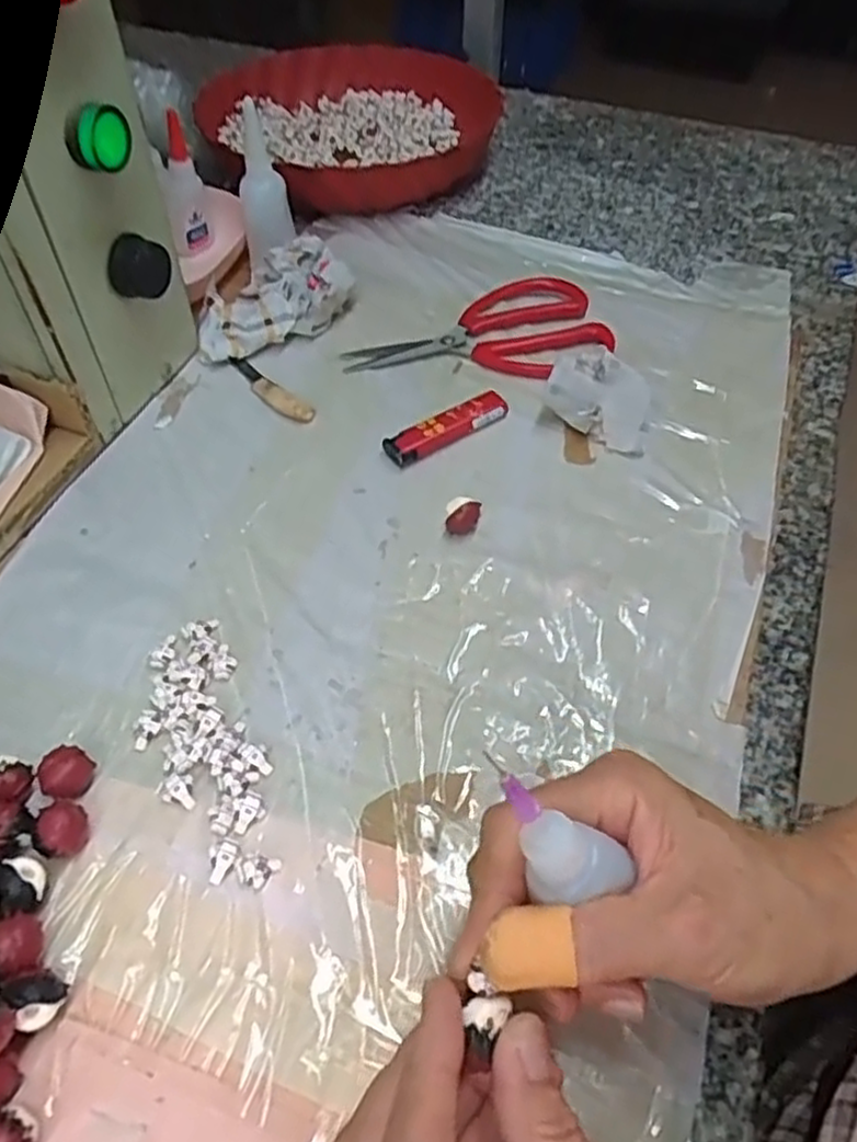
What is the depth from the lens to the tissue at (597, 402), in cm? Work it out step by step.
Edges: (552, 369), (648, 426)
True span across the line of sight ≈ 6.1 cm
Span in the image = √((648 − 552)² + (426 − 369)²) = 112 px
Focal length ≈ 780 px
Depth = focal length × true span ÷ span in the image = 780 × 6.1 ÷ 112 = 42.5 cm
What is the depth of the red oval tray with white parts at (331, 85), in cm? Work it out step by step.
Edges: (195, 112), (502, 112)
True span across the line of sight ≈ 25.6 cm
Span in the image = 502 − 195 = 307 px
Depth = focal length × true span ÷ span in the image = 780 × 25.6 ÷ 307 = 65.0 cm
